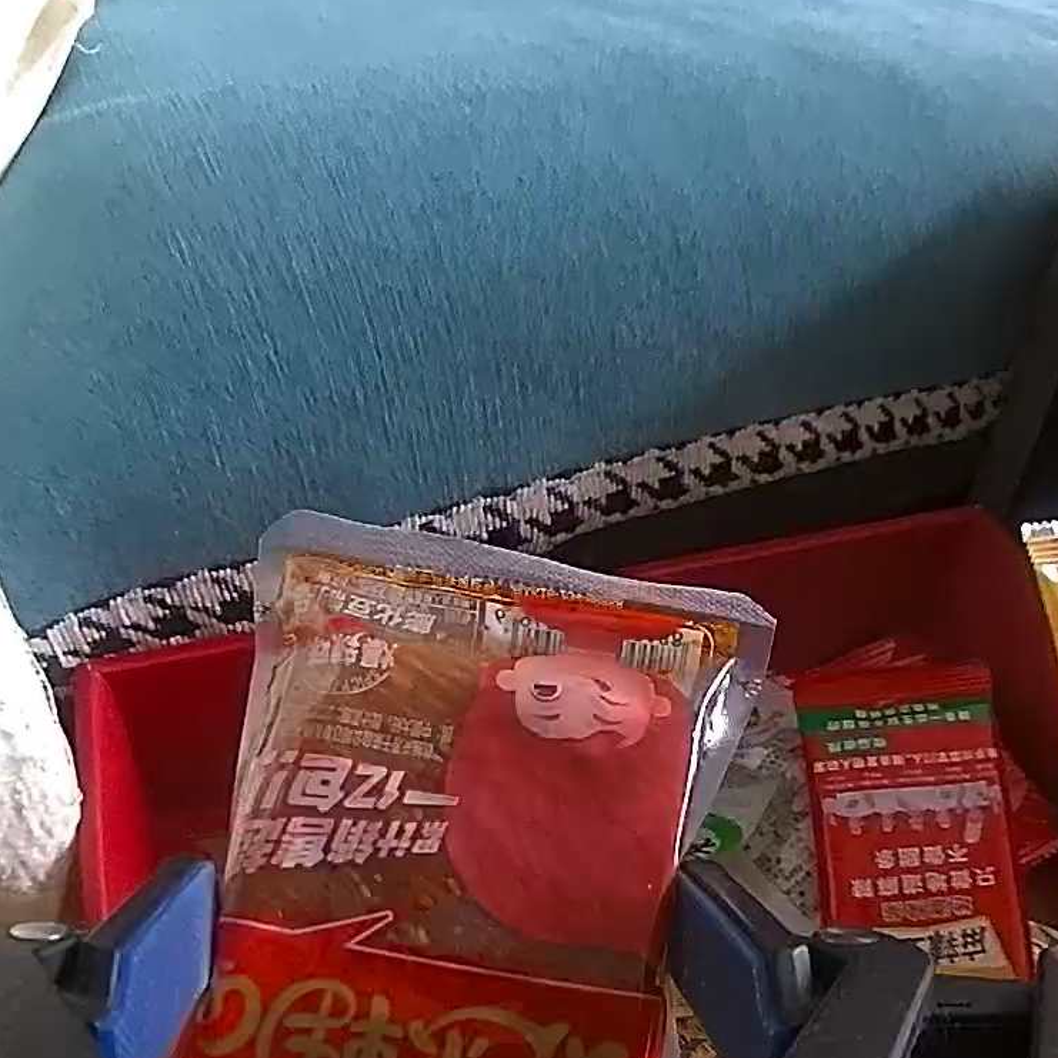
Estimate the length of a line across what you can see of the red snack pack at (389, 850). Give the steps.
Real span ≈ 6.1 cm
Edges: (232, 819), (667, 905)
Span in pixels = √((667 - 232)² + (905 - 819)²) = 443 px
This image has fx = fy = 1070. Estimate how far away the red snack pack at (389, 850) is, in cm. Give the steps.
Depth = focal length · real span / span in pixels = 1070 · 6.1 / 443 = 14.7 cm
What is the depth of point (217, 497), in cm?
24.6
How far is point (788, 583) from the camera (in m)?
0.30
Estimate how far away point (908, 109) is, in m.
0.28
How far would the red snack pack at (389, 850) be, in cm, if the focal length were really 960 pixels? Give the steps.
Depth = focal length · real span / span in pixels = 960 · 6.1 / 443 = 13.2 cm
